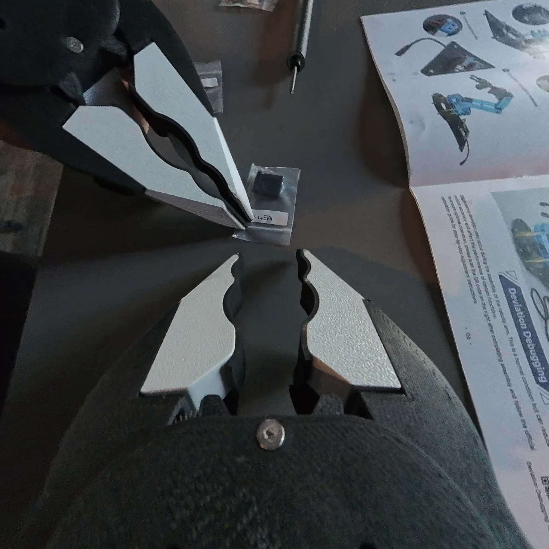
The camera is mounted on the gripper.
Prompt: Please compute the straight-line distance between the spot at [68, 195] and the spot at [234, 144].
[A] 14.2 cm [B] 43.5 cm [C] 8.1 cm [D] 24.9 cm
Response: [A]

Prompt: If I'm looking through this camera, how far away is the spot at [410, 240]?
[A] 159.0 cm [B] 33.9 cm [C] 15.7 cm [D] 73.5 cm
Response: [C]

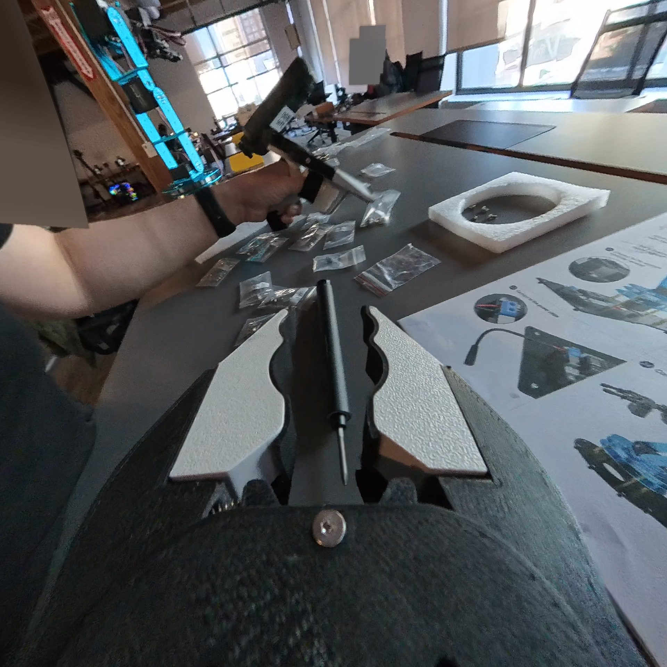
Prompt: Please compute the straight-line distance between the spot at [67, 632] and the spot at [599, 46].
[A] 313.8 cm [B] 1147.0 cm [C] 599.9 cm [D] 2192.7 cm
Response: [A]

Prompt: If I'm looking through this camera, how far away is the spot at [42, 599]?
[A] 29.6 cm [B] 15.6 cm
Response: [B]

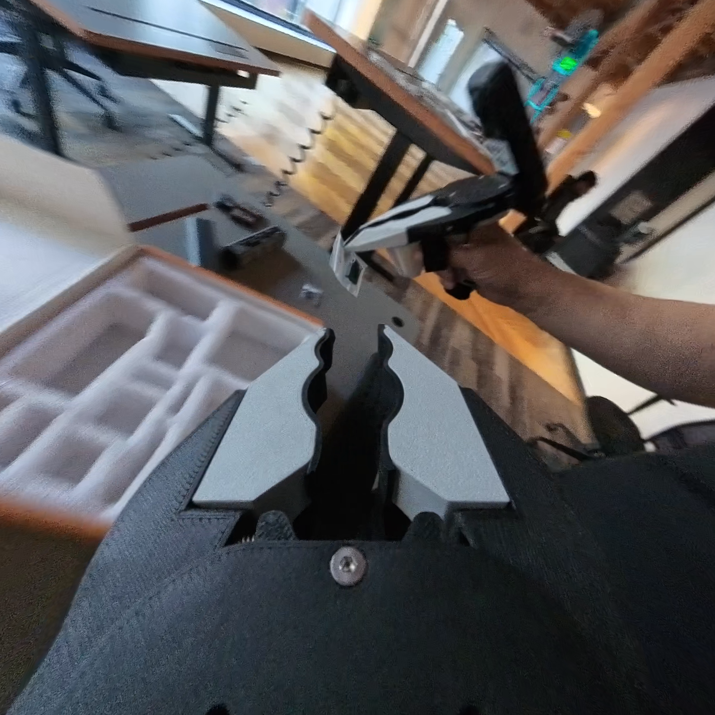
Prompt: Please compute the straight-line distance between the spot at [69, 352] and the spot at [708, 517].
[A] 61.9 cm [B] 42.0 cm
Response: [A]

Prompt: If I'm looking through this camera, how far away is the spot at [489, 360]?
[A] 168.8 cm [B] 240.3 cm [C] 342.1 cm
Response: [B]

